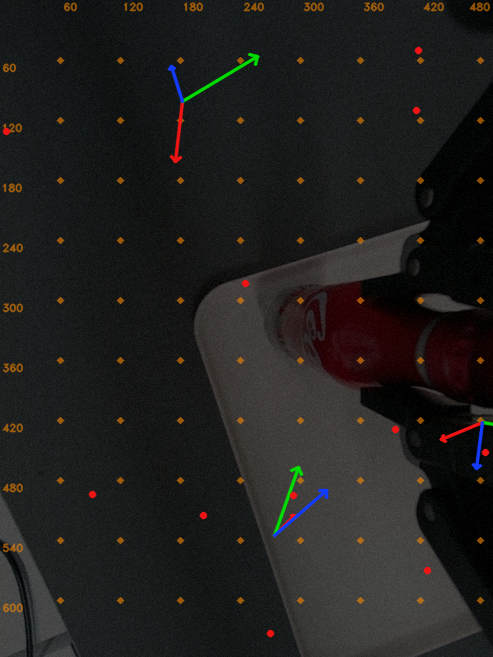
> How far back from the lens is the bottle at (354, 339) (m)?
0.148 meters
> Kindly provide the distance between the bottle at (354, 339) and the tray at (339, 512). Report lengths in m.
0.243 meters
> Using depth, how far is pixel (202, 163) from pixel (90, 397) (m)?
0.192 meters
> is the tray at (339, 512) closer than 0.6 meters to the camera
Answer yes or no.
yes
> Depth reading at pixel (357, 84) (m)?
0.294 meters
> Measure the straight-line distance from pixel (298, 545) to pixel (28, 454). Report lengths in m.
0.229 meters
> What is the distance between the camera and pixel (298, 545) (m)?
0.331 meters
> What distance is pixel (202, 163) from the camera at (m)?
0.287 meters
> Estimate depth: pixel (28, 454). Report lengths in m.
0.295 meters
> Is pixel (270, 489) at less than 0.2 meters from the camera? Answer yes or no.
no
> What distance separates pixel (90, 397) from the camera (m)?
0.296 meters
